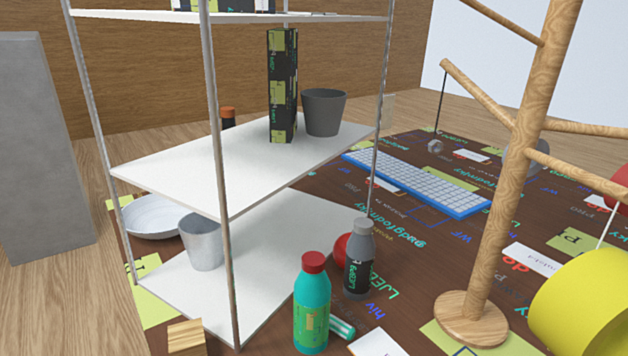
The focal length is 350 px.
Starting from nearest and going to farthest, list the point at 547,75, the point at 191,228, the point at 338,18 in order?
the point at 547,75 → the point at 338,18 → the point at 191,228

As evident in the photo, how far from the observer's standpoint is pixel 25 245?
5.061ft

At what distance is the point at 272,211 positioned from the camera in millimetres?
792

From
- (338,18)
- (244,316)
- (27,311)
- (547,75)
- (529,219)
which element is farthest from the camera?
(27,311)

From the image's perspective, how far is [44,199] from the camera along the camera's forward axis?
1.519 metres

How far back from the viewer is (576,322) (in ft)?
0.851

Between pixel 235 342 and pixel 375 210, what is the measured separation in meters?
0.463

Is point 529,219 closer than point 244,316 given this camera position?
No

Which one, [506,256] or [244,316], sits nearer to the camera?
[244,316]

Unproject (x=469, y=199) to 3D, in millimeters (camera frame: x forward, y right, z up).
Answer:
(850, 382, -52)

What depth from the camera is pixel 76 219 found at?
162.1 centimetres

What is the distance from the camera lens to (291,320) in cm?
52.5

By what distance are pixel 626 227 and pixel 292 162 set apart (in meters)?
0.793

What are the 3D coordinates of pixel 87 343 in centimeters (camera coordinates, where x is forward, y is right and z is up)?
(120.8, -79.1, -57.6)

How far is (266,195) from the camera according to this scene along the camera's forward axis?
0.438 meters

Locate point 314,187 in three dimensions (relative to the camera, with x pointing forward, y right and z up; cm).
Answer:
(92.2, 0.1, -2.5)

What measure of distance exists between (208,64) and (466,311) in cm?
48.5

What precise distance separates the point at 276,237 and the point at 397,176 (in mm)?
418

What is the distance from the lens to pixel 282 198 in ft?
2.788

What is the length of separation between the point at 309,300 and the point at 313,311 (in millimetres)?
19

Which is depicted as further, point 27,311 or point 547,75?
point 27,311

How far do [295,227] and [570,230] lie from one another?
0.608 m

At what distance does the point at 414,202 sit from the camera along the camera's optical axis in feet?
2.836
